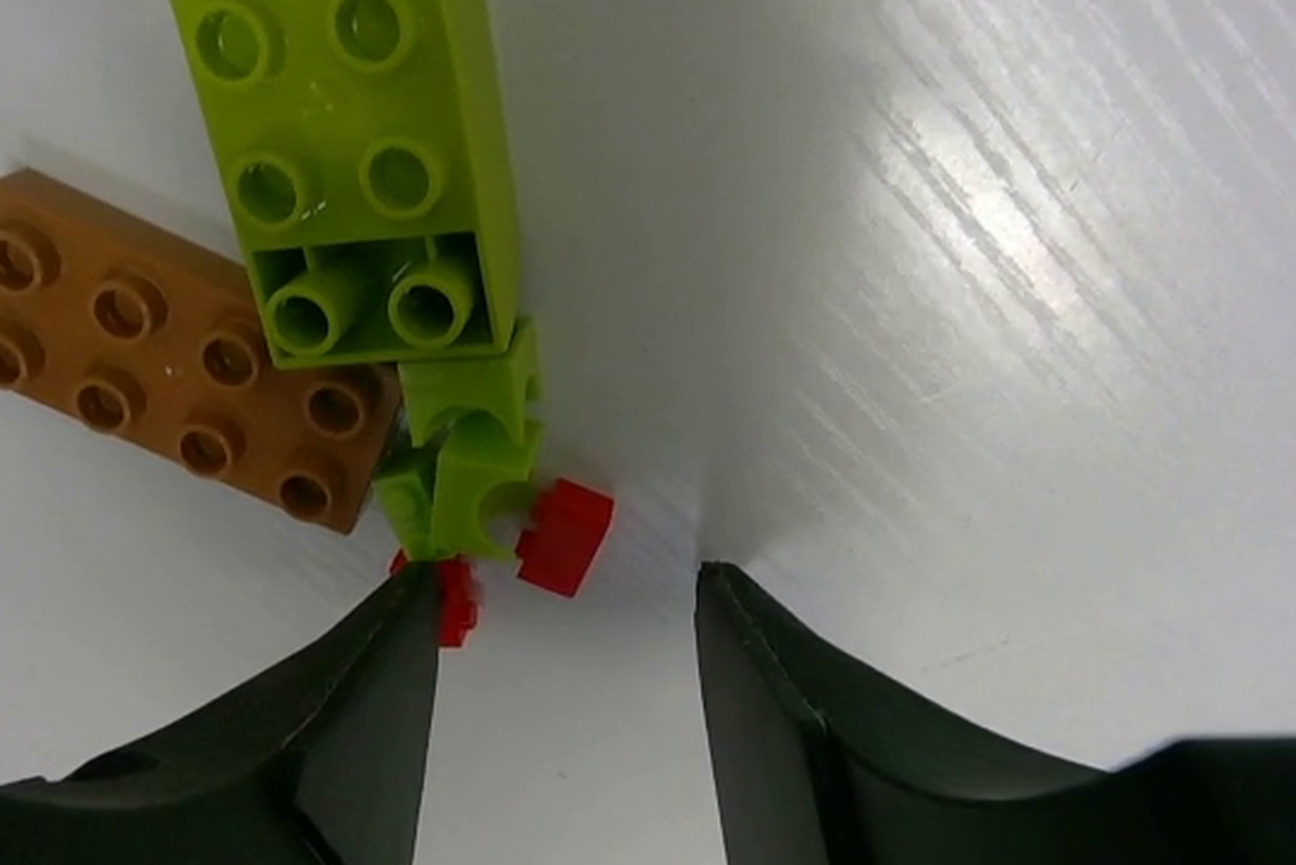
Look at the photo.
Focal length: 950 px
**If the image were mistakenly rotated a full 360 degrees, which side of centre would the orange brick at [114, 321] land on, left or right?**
left

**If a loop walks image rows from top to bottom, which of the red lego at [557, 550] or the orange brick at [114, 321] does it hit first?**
the orange brick

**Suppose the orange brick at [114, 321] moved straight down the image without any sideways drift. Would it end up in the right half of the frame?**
no

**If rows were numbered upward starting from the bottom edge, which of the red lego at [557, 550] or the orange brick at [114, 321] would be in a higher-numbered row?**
the orange brick

